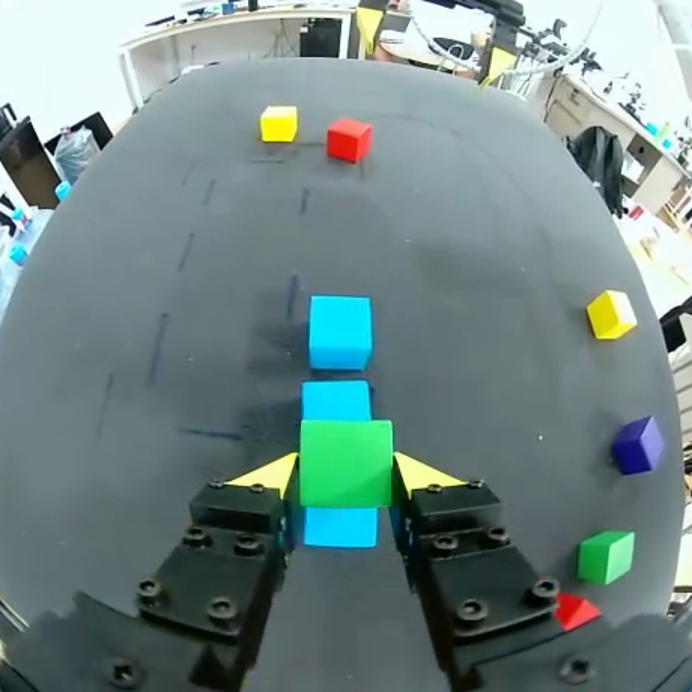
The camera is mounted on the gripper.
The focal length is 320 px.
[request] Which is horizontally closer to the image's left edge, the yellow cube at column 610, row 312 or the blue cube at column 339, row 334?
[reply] the blue cube
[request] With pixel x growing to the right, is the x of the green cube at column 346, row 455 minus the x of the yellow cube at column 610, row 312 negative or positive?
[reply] negative
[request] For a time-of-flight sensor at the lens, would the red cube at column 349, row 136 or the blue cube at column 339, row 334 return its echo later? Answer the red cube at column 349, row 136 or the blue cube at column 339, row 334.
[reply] the red cube
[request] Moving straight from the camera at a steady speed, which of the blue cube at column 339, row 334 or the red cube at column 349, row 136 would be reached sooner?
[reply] the blue cube
